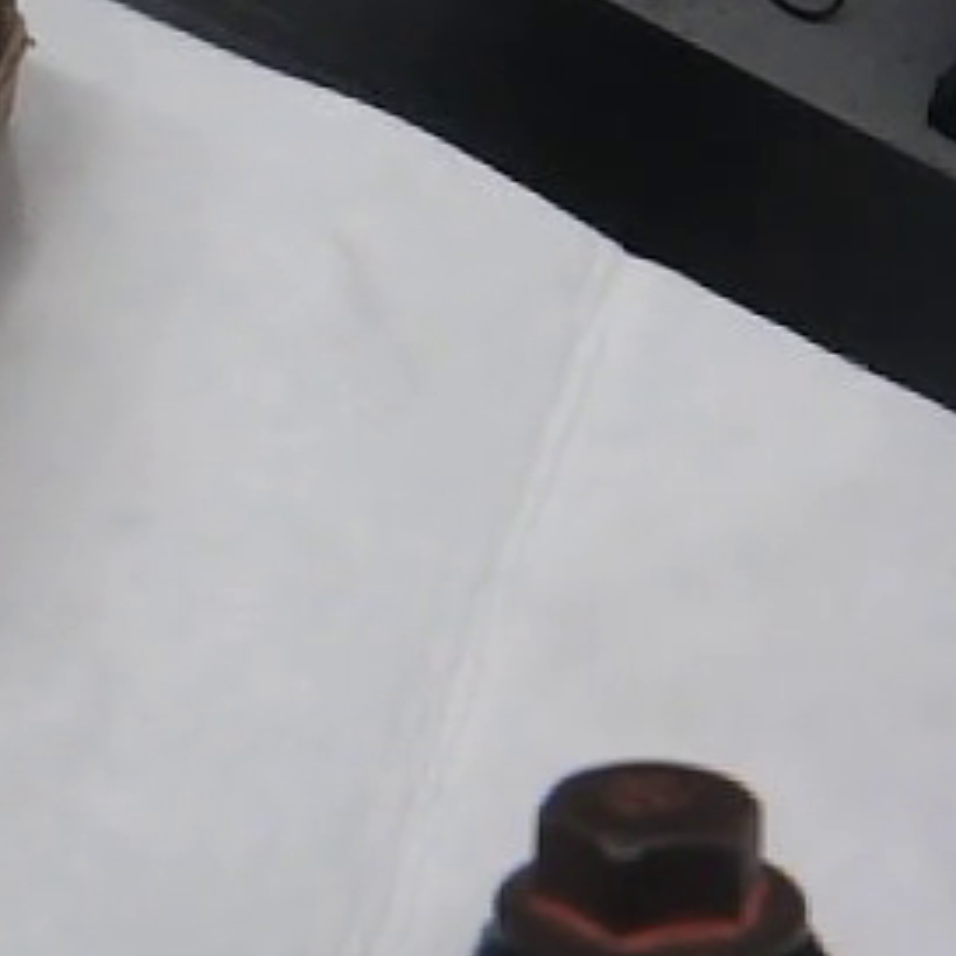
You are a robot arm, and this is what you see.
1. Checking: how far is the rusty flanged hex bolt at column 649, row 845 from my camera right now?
Somewhere near 10.8 cm.
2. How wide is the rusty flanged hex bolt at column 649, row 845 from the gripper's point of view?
Something like 1.5 cm.
